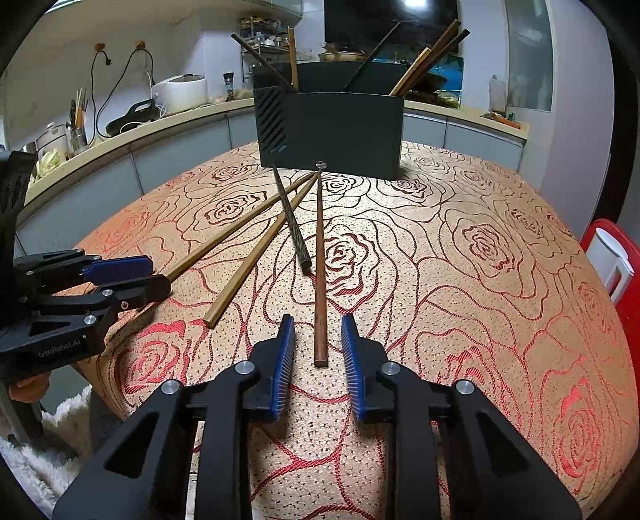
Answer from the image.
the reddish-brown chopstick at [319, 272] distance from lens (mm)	164
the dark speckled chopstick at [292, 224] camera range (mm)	205
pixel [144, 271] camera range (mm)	159
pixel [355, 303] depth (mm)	146
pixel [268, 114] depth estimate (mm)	301
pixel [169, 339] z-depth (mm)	123
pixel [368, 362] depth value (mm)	85
